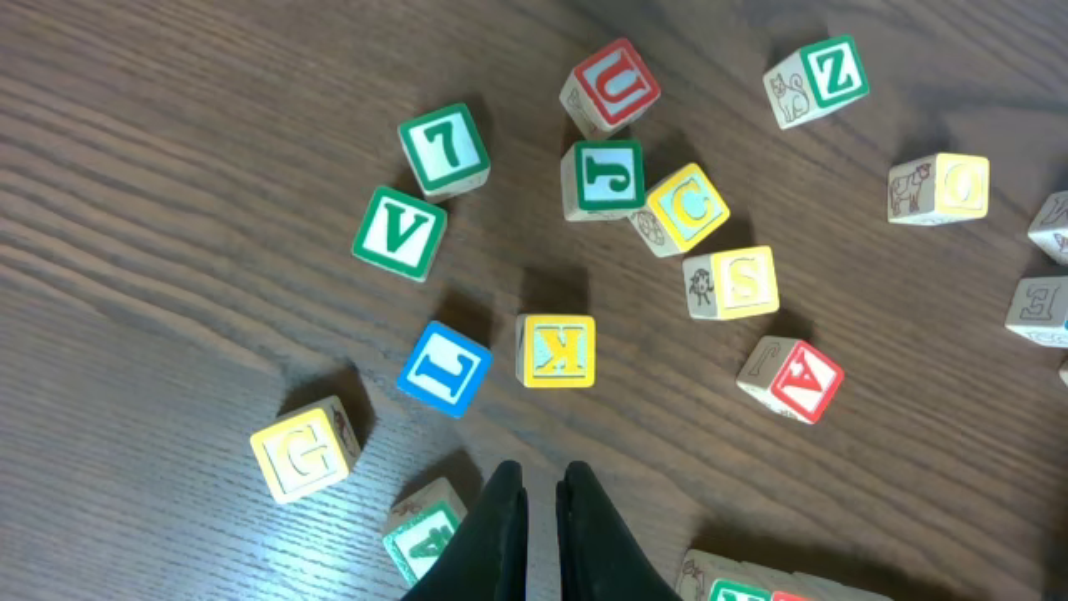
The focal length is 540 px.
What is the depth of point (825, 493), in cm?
28.1
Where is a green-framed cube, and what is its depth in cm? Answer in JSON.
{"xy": [403, 227], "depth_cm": 21.8}
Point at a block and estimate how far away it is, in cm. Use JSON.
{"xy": [306, 449], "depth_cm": 21.1}
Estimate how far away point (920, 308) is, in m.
0.290
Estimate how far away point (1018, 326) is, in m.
0.291
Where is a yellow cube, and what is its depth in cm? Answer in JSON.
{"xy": [554, 336], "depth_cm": 22.7}
